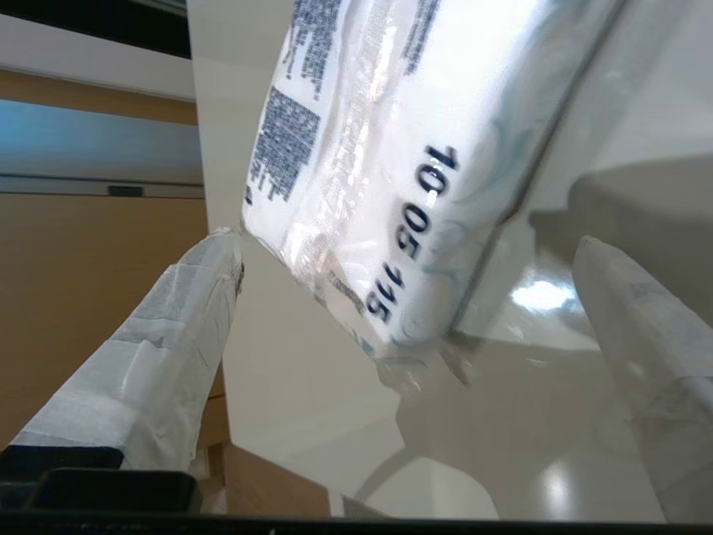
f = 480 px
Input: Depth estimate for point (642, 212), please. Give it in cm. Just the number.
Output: 14.4
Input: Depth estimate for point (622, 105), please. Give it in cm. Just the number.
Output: 14.4
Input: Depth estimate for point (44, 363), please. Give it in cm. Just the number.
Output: 129.6
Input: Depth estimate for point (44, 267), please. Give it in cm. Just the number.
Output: 132.9
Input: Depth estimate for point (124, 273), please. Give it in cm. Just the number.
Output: 144.9
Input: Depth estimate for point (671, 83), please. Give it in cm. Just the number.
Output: 13.5
